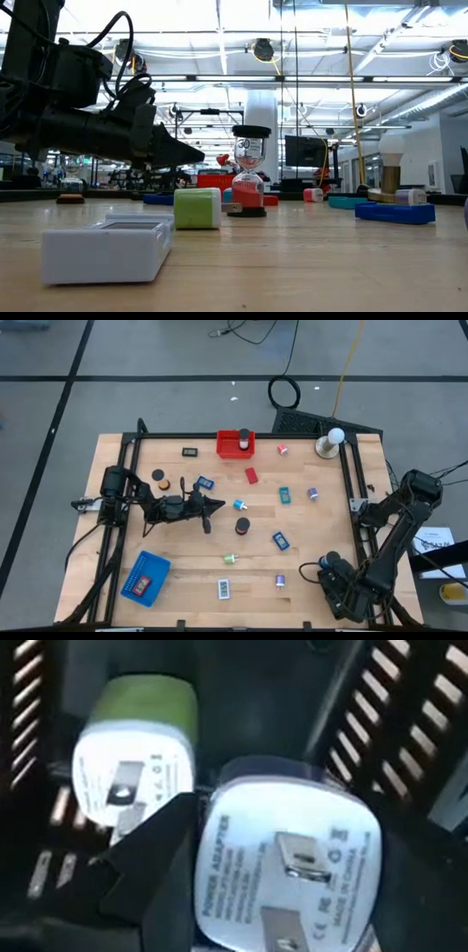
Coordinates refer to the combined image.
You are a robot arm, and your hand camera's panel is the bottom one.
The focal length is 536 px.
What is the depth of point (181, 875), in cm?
7.9
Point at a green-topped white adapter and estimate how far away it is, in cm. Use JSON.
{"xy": [133, 753], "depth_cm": 13.6}
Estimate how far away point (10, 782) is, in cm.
15.0
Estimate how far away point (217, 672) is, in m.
0.160
